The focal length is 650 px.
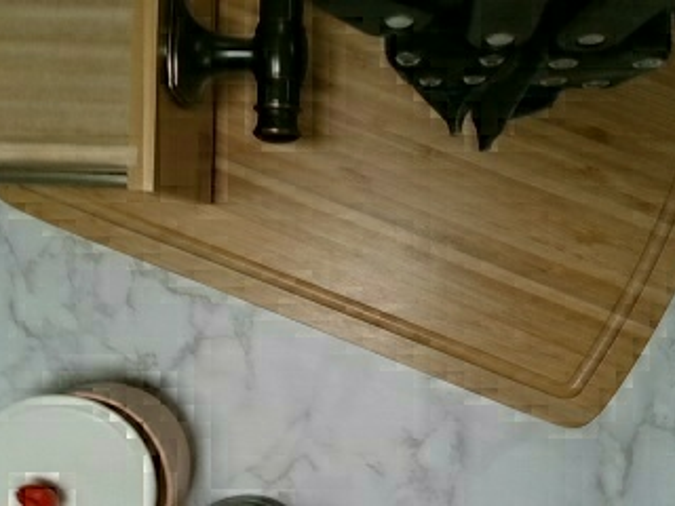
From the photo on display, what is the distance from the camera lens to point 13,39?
0.39m

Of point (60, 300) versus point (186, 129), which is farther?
point (60, 300)

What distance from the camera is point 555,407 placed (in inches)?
15.20

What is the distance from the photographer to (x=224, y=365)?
42.4 centimetres

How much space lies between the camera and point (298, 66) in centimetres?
32.6

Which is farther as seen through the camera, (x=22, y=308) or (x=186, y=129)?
(x=22, y=308)

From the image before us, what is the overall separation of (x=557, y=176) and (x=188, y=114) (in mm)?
214

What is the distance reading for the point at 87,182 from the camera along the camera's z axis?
0.32 meters

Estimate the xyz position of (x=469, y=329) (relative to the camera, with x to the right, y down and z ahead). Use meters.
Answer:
(0.079, 0.046, 0.391)

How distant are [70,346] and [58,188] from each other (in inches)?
4.11

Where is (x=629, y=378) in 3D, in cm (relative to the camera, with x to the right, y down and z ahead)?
(17.7, 7.6, 39.4)

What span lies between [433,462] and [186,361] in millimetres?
171

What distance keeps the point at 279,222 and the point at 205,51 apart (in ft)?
0.39

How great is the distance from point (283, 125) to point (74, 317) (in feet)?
0.69

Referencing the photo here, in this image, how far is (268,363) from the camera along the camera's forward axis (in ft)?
1.38

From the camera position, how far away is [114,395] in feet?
1.25

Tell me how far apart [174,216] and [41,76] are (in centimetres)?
11.2

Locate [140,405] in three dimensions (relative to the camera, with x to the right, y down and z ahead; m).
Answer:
(-0.116, 0.090, 0.388)

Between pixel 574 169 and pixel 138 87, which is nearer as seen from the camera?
pixel 138 87

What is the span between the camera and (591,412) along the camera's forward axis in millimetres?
383

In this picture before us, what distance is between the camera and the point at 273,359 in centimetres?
42.1
